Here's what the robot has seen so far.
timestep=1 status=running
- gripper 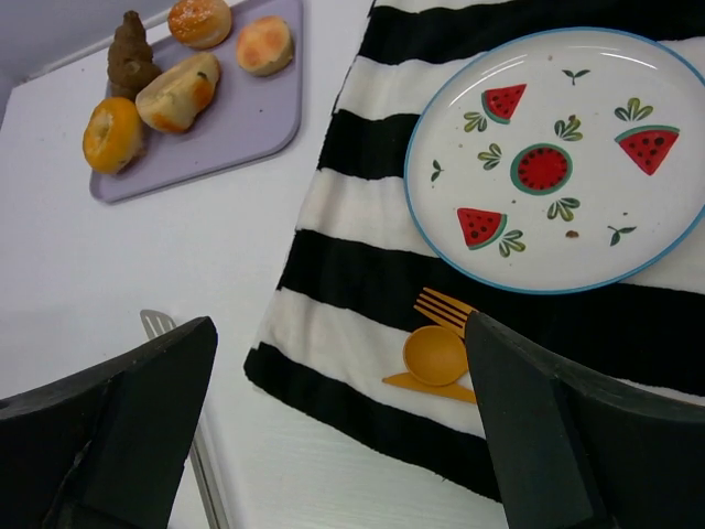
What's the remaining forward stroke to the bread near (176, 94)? 0.35m.
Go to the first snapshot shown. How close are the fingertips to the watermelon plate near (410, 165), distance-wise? 0.23m.
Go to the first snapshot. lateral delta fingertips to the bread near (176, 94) 0.18m left.
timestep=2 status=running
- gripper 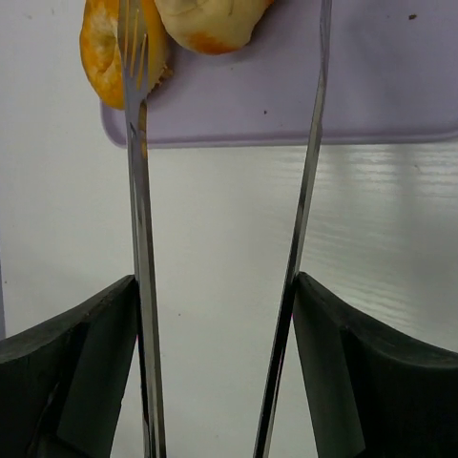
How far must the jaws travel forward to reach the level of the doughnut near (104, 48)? 0.20m.
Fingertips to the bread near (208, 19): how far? 0.14m.
